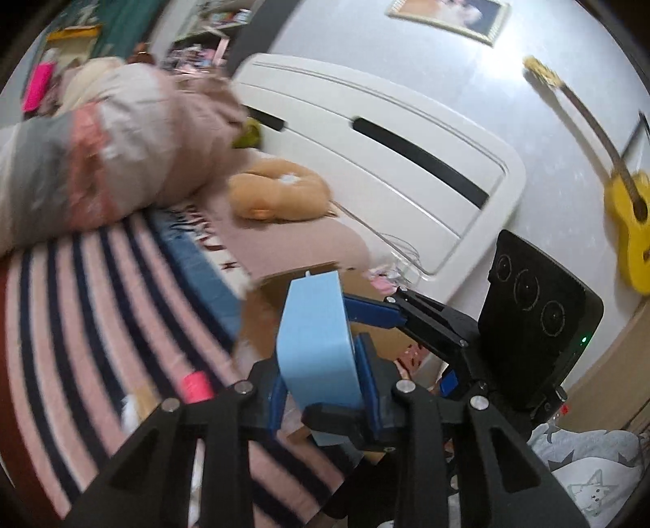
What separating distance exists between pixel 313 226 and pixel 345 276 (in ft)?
0.871

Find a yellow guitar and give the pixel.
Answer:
(630, 227)

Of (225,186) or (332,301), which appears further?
(225,186)

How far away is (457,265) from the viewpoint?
68.4cm

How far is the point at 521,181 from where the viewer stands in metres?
0.533

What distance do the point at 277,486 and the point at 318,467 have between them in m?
0.069

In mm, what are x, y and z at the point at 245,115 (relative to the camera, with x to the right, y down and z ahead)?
(-235, -473, 602)

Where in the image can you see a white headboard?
(385,162)

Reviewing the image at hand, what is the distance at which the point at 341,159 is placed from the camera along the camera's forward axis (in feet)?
2.675

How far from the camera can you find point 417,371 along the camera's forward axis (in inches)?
21.09

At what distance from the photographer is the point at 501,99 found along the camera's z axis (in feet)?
1.797

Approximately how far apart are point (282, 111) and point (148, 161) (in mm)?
736

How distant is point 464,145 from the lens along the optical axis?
60.3 centimetres

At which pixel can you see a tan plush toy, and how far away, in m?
(280, 191), 0.562 m

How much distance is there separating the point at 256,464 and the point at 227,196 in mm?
610

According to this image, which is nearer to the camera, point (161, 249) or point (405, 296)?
point (405, 296)

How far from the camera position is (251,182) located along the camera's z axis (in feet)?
1.781

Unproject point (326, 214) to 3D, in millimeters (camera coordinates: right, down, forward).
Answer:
(6, -174, 701)

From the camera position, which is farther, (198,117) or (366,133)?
(366,133)

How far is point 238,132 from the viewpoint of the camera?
2.004 ft
